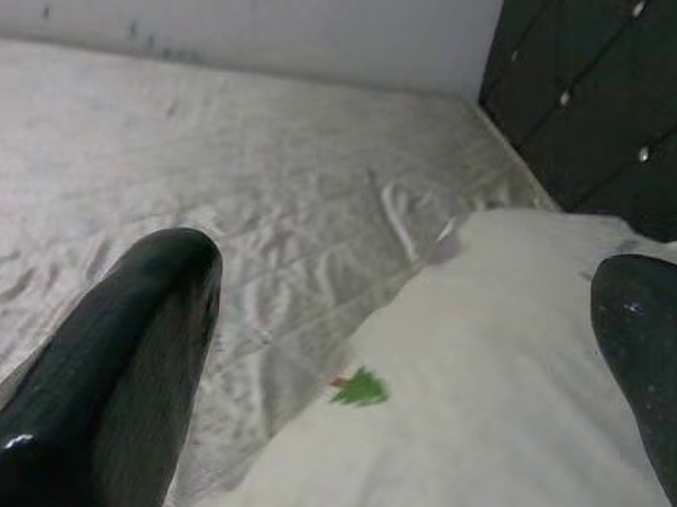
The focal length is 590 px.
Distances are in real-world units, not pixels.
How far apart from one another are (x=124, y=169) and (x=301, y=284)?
35.6 centimetres

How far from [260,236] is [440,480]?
0.495 meters

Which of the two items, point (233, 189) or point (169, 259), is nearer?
point (169, 259)

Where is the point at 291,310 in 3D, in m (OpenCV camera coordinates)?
(-0.053, 0.065, 0.677)

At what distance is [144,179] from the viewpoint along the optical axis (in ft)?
2.853

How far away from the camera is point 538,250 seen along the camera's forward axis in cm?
55.6

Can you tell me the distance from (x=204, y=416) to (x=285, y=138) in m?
0.630

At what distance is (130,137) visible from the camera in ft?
3.194

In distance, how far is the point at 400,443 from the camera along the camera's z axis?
1.233 feet

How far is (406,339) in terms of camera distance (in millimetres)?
463

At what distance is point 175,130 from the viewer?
1021 mm

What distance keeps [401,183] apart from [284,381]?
48.9 centimetres

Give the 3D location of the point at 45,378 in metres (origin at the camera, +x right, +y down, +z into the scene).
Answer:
(-0.031, 0.013, 0.064)

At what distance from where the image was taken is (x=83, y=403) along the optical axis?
0.062m

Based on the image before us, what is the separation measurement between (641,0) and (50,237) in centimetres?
85.3

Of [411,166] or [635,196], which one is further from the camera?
[411,166]

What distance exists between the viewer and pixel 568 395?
1.293ft

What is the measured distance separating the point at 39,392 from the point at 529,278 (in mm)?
489

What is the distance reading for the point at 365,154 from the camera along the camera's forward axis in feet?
3.457

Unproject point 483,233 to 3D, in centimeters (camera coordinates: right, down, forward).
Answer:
(15.4, -2.1, 62.1)

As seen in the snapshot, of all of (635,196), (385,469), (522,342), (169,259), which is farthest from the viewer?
(635,196)

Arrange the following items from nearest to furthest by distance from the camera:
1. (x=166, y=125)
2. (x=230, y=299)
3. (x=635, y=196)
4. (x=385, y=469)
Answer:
(x=385, y=469)
(x=230, y=299)
(x=635, y=196)
(x=166, y=125)

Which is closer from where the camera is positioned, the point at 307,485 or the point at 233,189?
the point at 307,485
